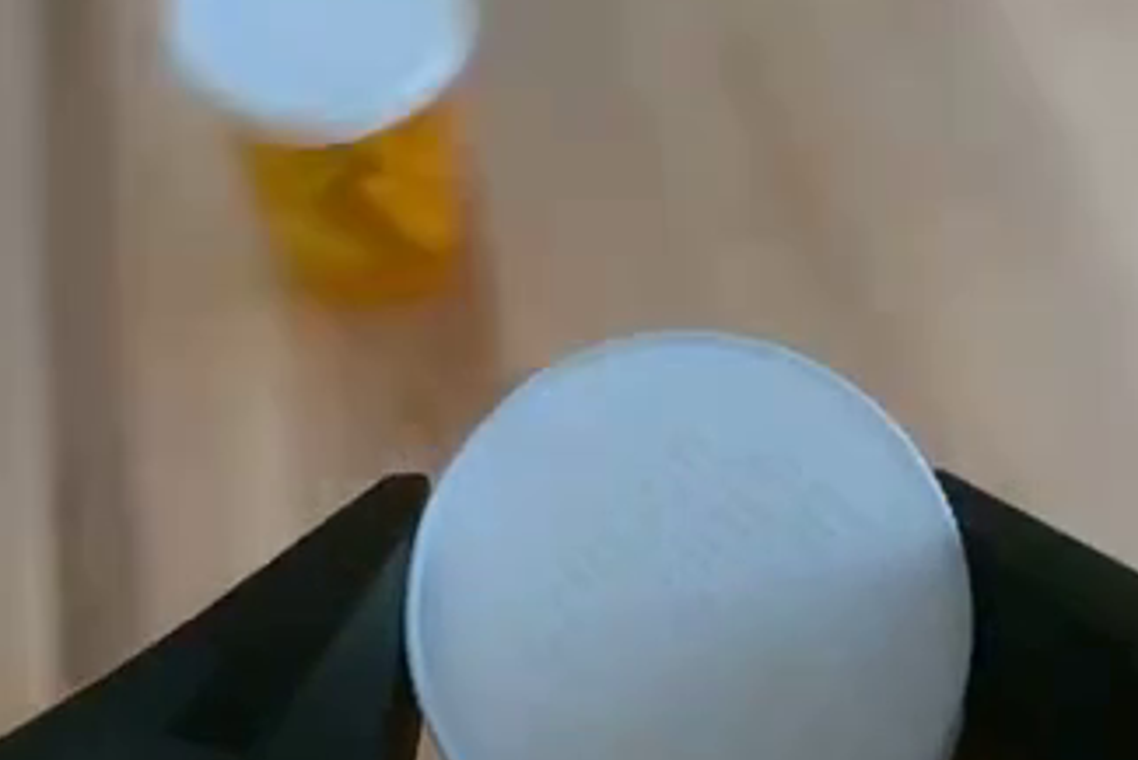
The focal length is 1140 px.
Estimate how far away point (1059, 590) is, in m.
0.08
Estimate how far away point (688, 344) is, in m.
0.10
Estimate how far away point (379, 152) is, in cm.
17.8
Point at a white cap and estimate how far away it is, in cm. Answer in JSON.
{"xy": [320, 15], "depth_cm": 17.7}
